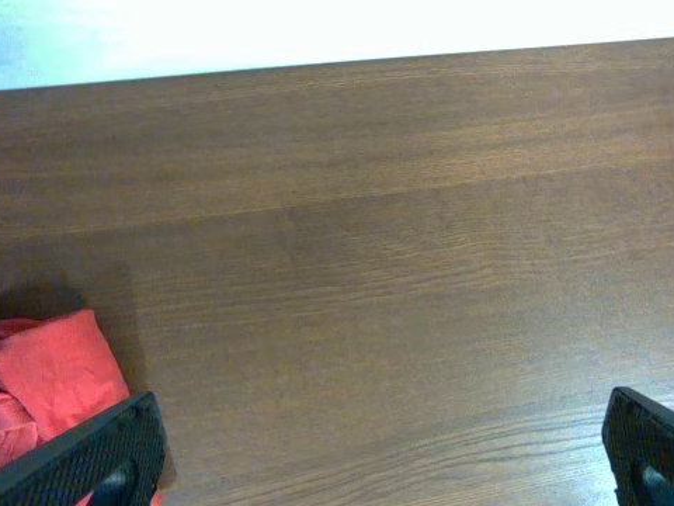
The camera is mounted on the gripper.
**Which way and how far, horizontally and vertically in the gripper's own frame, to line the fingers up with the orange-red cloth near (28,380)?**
10.7 in to the left, 6.5 in down.

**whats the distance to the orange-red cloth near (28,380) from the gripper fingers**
About 14.7 in.

